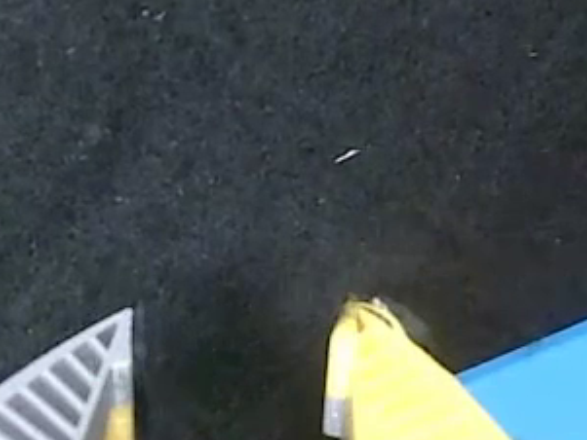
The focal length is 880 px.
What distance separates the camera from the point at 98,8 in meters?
0.15

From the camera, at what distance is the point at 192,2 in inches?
5.87

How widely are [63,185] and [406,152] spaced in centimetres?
5.9

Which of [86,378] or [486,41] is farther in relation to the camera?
[486,41]

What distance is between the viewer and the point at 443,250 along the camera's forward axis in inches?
6.21

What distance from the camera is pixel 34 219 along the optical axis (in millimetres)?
143

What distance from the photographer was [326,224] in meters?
0.15

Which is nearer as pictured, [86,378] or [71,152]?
[86,378]

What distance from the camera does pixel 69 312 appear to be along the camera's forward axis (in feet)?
0.47

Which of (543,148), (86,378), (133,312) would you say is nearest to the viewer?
(86,378)

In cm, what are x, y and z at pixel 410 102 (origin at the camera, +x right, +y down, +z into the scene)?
(2.0, -2.1, 15.7)

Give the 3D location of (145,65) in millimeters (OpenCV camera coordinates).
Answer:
(-25, -26, 147)

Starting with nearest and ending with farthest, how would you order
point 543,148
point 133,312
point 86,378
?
point 86,378 → point 133,312 → point 543,148

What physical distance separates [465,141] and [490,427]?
0.06 metres

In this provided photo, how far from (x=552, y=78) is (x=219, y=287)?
0.229ft

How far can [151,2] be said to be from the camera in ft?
0.48

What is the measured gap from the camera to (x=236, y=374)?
14.9cm

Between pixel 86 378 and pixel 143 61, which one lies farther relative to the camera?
pixel 143 61

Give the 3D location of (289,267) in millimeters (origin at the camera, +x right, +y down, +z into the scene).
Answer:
(-1, 8, 152)

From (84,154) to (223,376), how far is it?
44mm

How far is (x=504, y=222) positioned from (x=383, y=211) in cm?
2.2

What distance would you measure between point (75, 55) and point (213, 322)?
5.0 cm

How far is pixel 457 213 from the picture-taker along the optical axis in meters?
0.16
